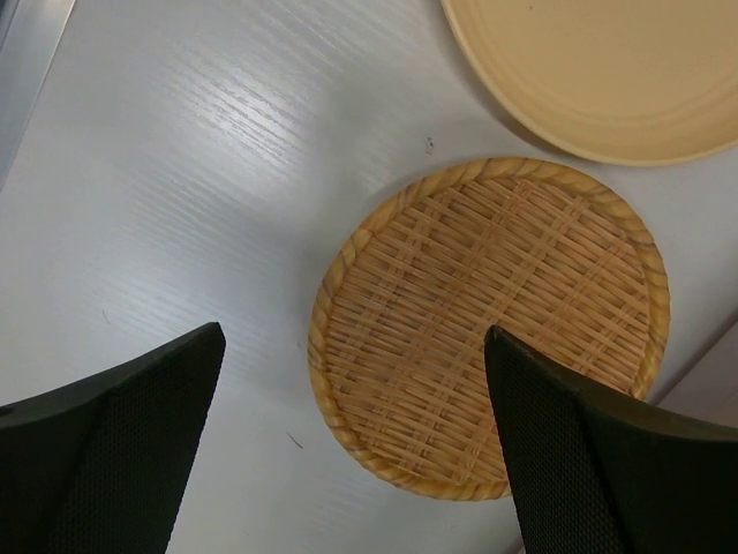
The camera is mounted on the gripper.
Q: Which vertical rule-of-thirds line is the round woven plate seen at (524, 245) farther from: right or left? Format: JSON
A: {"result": "left"}
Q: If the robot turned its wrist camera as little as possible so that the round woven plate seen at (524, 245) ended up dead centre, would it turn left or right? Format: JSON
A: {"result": "right"}
